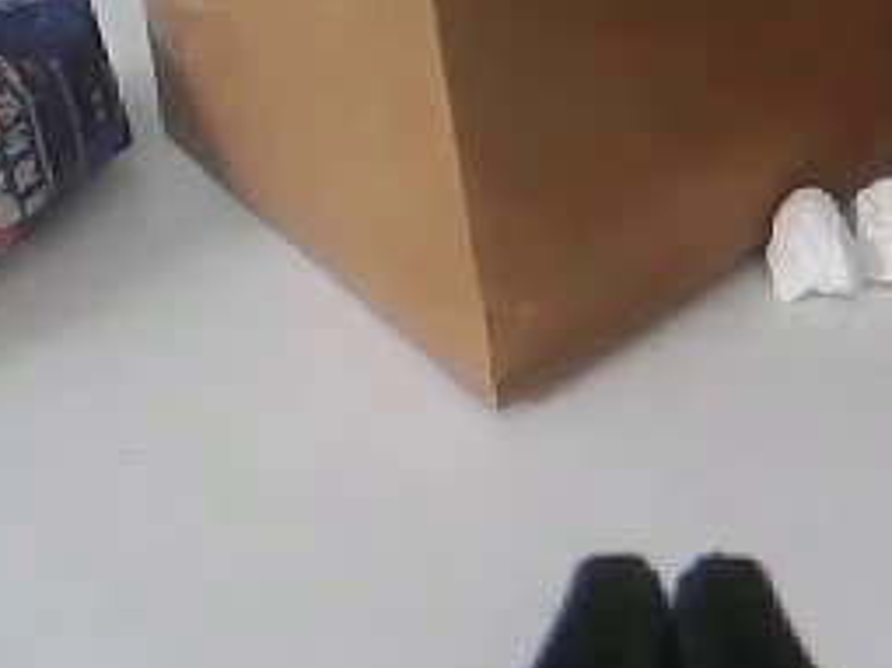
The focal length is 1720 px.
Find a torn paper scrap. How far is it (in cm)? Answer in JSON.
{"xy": [809, 246], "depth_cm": 39.0}
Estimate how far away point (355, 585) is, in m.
0.326
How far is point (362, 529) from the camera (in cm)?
33.8
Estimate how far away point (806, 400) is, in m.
0.368
